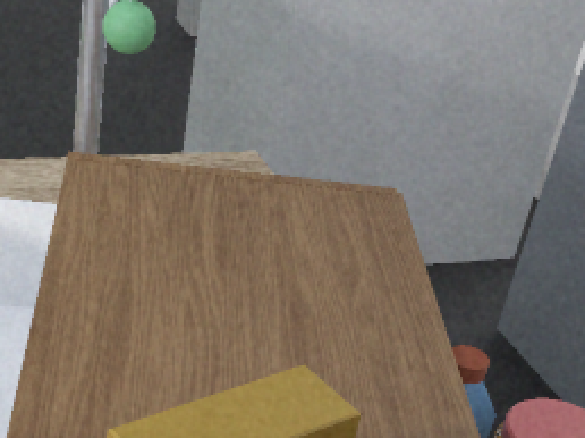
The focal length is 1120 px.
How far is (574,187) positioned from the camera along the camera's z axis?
2172 mm

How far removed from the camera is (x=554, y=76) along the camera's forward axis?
2.48m

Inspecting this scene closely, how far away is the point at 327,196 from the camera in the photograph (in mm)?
789

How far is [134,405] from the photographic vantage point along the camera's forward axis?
1.807 feet

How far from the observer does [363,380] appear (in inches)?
23.74

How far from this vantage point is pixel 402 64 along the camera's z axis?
7.589ft

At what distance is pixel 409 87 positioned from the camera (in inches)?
92.40
